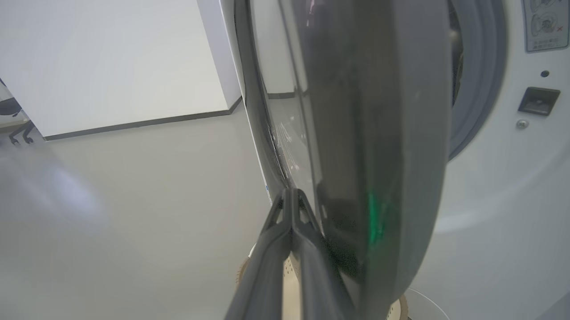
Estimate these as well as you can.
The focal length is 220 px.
Input: Tell me the distance from the viewpoint to point [490, 294].
A: 42 cm B: 24 cm C: 14 cm D: 8 cm
Output: B: 24 cm
Input: How far from the camera would you say point [186, 62] is?
A: 55 cm B: 152 cm C: 92 cm
Output: B: 152 cm
Input: What's the depth to point [441, 241]?
A: 120 cm B: 27 cm C: 57 cm D: 250 cm
Output: B: 27 cm
Input: between point [466, 301] and point [436, 310] which is further from camera
A: point [436, 310] B: point [466, 301]
Output: A: point [436, 310]
Input: Kindly provide the distance between point [441, 241] and point [432, 271].
A: 4 cm B: 6 cm C: 2 cm
Output: B: 6 cm
